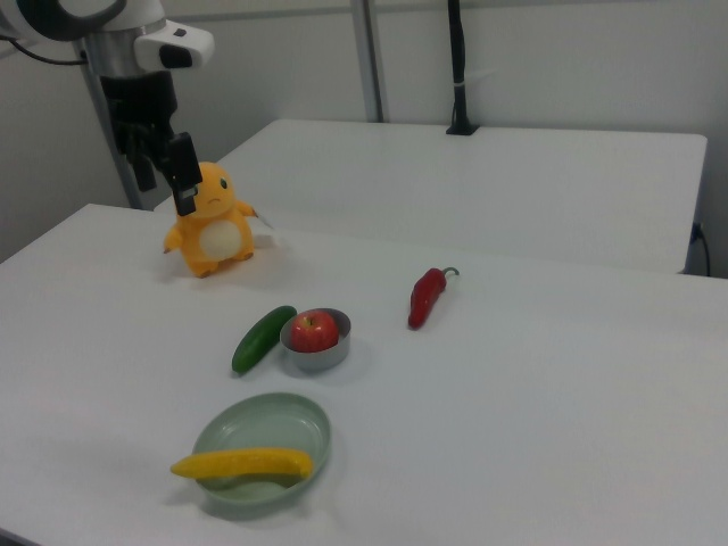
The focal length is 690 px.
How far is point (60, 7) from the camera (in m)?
0.60
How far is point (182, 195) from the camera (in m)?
0.80
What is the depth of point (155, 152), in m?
0.78
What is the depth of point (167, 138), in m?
0.77
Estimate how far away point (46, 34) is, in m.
0.62
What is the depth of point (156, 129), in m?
0.77
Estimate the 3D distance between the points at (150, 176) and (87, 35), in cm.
20.8
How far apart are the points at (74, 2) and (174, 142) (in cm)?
17.7
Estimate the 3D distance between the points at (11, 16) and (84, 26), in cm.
6.0
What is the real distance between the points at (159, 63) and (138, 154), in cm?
15.0
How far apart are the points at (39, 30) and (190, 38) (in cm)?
15.9
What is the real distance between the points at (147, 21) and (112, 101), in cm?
10.0
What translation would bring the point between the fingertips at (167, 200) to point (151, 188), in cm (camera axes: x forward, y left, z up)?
2.8, 2.8, 1.9
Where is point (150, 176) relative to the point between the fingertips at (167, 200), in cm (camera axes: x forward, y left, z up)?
2.1, 2.8, 3.2
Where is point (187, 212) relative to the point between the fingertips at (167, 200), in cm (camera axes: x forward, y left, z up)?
-3.9, -3.4, -1.8
